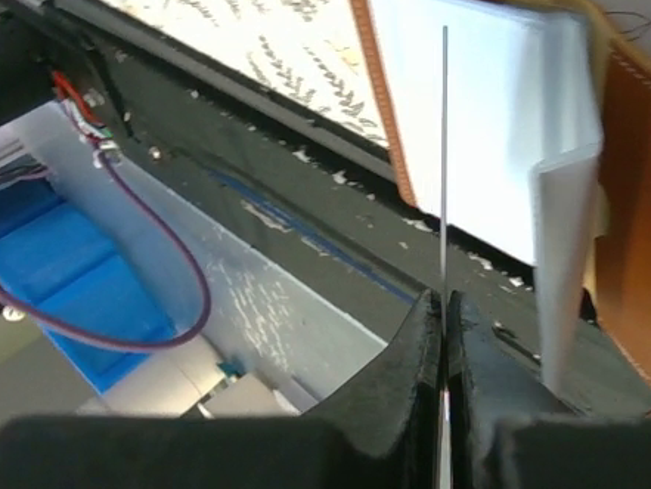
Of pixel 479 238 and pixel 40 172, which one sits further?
pixel 40 172

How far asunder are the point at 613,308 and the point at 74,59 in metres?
0.402

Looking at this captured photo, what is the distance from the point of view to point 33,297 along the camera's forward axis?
0.783 metres

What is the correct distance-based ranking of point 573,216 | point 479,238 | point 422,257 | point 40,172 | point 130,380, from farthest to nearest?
point 40,172, point 130,380, point 422,257, point 479,238, point 573,216

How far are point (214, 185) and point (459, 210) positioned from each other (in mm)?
227

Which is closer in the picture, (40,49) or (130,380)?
(40,49)

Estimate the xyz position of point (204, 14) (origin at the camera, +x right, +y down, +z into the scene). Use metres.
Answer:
(-0.054, -0.106, 0.304)

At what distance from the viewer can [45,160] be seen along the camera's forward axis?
2.708 ft

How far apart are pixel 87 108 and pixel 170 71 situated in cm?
15.8

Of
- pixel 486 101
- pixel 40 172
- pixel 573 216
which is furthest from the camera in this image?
pixel 40 172

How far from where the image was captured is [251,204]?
1.305 feet

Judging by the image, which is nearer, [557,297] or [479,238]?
[557,297]

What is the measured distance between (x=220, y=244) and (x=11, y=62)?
0.612 ft

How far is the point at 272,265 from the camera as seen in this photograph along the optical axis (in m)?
0.444

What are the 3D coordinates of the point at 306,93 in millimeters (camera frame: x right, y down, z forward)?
(-7, -65, 280)

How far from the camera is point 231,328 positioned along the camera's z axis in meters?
0.666

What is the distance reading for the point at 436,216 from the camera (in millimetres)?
262

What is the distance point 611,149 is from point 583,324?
0.101 metres

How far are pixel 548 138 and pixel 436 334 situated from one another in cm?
8.8

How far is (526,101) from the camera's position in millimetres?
172

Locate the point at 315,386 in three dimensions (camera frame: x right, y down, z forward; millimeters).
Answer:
(-6, 123, 569)

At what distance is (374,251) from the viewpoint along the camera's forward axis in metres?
0.325

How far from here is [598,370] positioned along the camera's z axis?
9.35 inches
